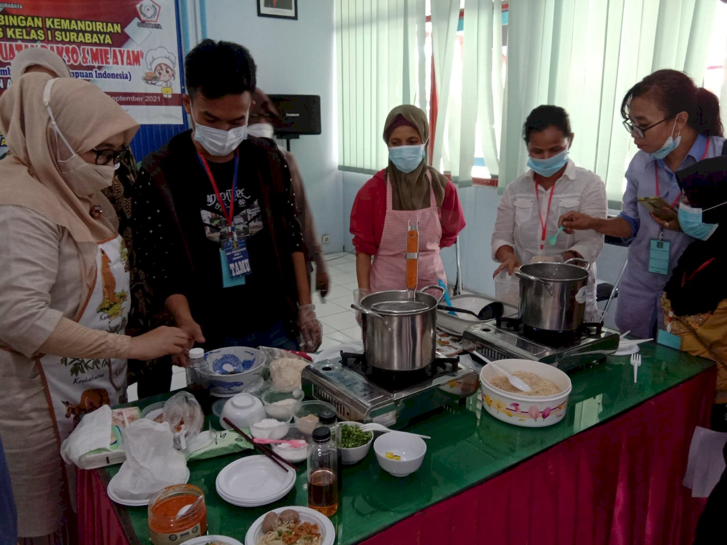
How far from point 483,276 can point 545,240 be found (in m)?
2.18

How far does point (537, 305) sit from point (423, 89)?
3.58 metres

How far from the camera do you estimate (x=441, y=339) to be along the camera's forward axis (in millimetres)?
1783

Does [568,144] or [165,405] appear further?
[568,144]

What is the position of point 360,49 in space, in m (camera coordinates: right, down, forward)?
(-0.03, -2.34, 5.55)

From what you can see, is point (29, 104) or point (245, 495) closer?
point (245, 495)

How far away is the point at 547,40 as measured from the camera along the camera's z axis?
354 centimetres

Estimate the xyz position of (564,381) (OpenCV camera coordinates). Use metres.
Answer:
(0.53, 0.29, 1.40)

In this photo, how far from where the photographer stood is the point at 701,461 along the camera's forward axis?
161cm

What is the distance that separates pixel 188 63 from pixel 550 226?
1622 millimetres

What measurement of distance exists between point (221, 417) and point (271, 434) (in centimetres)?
18

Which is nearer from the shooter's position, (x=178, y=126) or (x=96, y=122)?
(x=96, y=122)

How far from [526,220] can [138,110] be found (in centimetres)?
330

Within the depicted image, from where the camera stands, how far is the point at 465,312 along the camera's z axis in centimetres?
185

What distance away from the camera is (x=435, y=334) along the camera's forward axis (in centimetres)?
134

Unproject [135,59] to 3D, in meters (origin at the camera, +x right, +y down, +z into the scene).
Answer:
(-1.78, -1.67, 4.16)

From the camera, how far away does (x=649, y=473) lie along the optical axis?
1.54 m

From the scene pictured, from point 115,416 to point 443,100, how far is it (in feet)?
12.6

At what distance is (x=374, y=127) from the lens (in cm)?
551

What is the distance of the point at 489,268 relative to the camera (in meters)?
4.47

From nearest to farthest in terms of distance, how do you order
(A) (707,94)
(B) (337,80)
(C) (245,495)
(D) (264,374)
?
1. (C) (245,495)
2. (D) (264,374)
3. (A) (707,94)
4. (B) (337,80)

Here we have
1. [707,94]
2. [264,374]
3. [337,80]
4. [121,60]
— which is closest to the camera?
[264,374]

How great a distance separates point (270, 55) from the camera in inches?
219
